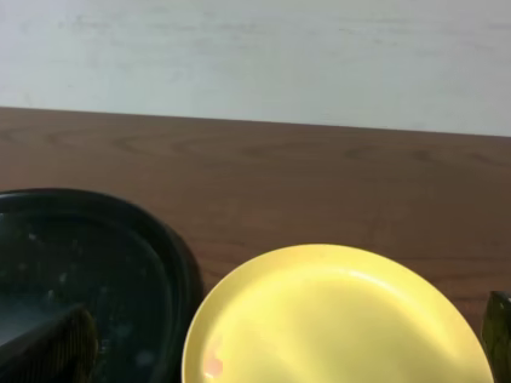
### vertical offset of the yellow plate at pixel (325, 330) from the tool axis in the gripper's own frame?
Down by 135 mm.

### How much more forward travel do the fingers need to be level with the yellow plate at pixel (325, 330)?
138 mm.

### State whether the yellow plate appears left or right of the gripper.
Right.

